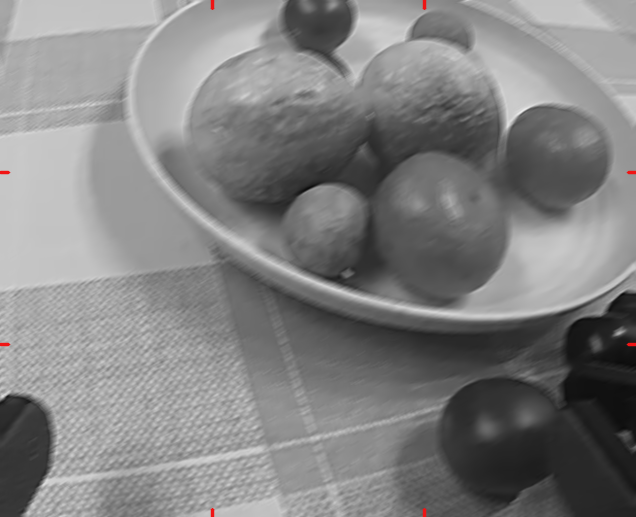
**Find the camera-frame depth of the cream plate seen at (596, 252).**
The camera is 8.3 inches from the cream plate seen at (596, 252).

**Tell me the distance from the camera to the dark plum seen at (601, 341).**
About 6.4 inches.

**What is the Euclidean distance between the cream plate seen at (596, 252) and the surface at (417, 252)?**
Around 3.4 inches.

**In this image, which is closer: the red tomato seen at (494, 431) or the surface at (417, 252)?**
The closer one is the red tomato seen at (494, 431).

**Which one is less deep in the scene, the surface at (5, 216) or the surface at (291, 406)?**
The surface at (291, 406), by the look of it.

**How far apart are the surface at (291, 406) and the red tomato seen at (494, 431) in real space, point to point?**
Estimated: 2.3 inches.

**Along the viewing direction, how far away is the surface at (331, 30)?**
Somewhere near 10.7 inches.

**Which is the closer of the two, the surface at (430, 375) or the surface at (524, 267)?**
The surface at (430, 375), it seems.

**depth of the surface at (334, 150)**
It's about 7.3 inches away.

